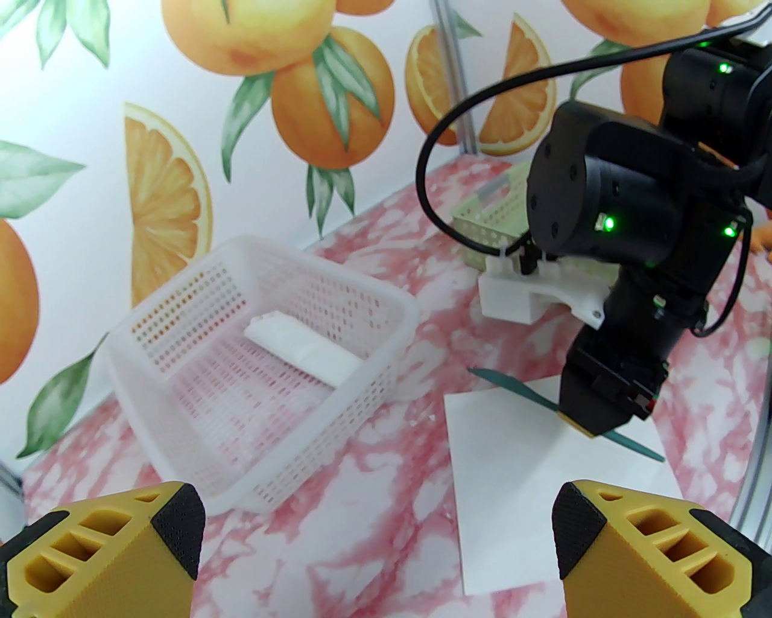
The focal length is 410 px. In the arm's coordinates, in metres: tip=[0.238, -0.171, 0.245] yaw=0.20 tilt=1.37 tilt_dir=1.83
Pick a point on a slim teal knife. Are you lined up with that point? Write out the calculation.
Slim teal knife: pixel (491, 376)
Spot straight below the gripper: (441, 610)
Gap right in the image ≈ 0.080 m
Gap up in the image ≈ 0.223 m
Image right, in the arm's axes = (cos(yaw), sin(yaw)) = (cos(0.20), sin(0.20)) = (0.980, 0.199)
Image up, in the arm's axes = (-sin(yaw), cos(yaw)) = (-0.199, 0.980)
Move = gap right × image right + gap up × image up = 0.080 × (0.980, 0.199) + 0.223 × (-0.199, 0.980) = (0.034, 0.234) m
Target = tip + move = (0.238, -0.171) + (0.034, 0.234) = (0.272, 0.063) m
Length of the move = √(0.034² + 0.234²) = 0.236 m
Lined up (within 0.02 m)? 0.236 ≥ 0.02, so no
